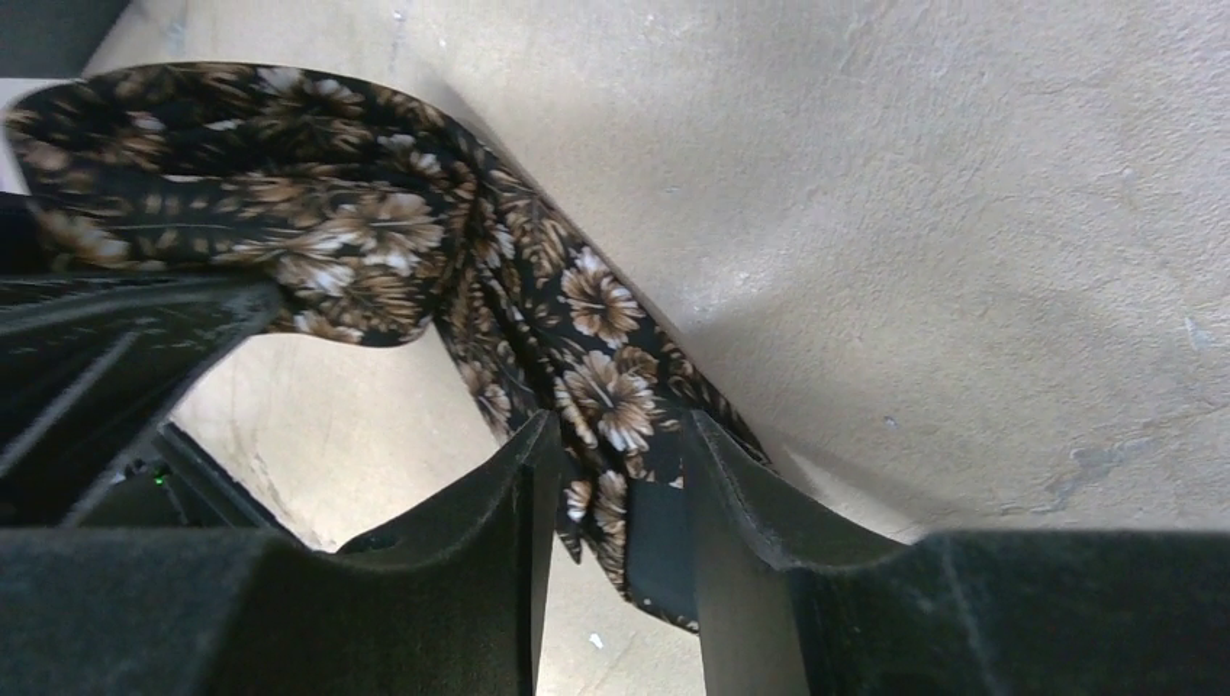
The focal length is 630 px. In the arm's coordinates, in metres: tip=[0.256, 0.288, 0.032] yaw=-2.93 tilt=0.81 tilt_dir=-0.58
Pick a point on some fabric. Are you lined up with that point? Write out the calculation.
Fabric: pixel (287, 173)
Where the gripper would land if lowered vertically: (658, 400)
Gap right in the image ≈ -0.082 m
Gap up in the image ≈ 0.055 m
Image right, in the arm's axes = (cos(yaw), sin(yaw)) = (cos(-2.93), sin(-2.93)) = (-0.978, -0.210)
Image up, in the arm's axes = (-sin(yaw), cos(yaw)) = (0.210, -0.978)
Move = gap right × image right + gap up × image up = -0.082 × (-0.978, -0.210) + 0.055 × (0.210, -0.978) = (0.092, -0.037) m
New position = tip + move = (0.256, 0.288) + (0.092, -0.037) = (0.348, 0.251) m
Distance to move = √(0.092² + (-0.037)²) = 0.099 m
Lined up (within 0.02 m)? 0.099 ≥ 0.02, so no
